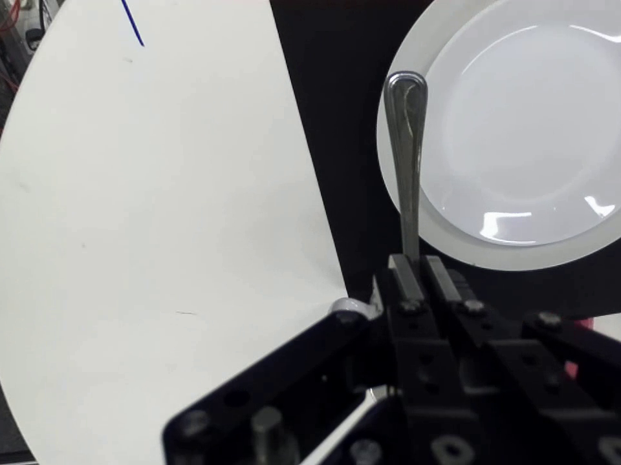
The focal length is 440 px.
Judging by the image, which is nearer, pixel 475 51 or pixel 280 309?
pixel 475 51

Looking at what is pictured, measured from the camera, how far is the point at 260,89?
349 millimetres

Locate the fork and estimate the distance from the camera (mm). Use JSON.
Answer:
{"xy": [406, 155], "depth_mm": 182}

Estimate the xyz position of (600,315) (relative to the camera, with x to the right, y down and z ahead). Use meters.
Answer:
(0.279, 0.080, 0.415)

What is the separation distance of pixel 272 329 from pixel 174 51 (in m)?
0.269

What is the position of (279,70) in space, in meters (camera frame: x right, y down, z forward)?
(-0.024, -0.125, 0.341)

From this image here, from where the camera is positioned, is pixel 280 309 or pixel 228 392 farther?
pixel 280 309

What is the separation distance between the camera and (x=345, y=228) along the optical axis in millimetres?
395

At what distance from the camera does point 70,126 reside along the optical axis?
374 millimetres

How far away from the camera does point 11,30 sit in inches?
42.71

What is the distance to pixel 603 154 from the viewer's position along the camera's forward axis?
34.0 centimetres

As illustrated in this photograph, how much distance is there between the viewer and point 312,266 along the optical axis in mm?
415

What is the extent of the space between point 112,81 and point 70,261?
0.596ft

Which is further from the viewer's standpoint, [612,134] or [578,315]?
[578,315]

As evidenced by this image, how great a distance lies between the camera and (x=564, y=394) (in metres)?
0.082

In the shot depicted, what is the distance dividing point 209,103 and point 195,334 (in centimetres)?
23.6

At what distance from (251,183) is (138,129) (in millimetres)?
101

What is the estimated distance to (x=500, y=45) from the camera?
312 mm
